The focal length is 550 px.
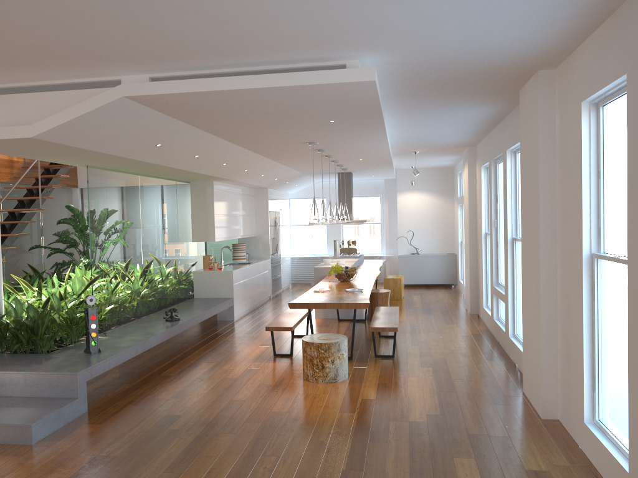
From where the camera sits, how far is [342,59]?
3801 millimetres

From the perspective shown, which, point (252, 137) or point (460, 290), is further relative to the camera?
point (460, 290)

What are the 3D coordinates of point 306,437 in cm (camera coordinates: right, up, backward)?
(-9, -147, -407)

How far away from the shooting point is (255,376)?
5719mm

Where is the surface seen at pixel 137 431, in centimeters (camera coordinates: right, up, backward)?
(-141, -149, -428)

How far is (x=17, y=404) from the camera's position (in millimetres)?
4525

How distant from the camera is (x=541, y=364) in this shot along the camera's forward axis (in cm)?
432

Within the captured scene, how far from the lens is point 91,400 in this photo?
5066 mm

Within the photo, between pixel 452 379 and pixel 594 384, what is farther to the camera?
pixel 452 379

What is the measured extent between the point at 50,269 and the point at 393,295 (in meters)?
6.01

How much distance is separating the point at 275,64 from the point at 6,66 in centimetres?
183

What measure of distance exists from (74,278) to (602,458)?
5.57 metres

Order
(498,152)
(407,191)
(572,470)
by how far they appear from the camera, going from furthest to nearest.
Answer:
1. (407,191)
2. (498,152)
3. (572,470)

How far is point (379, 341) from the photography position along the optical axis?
282 inches

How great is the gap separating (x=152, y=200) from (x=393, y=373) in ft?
13.5

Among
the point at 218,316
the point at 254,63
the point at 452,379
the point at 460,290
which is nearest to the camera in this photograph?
the point at 254,63

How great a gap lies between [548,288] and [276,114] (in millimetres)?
2637

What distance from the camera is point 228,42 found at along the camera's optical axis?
3369 millimetres

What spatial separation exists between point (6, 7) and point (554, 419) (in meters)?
4.53

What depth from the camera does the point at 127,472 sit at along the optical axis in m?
3.58

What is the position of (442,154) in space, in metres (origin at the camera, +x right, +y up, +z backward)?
(2.18, 1.51, -9.81)

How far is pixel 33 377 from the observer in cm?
471

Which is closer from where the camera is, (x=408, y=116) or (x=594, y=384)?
(x=594, y=384)
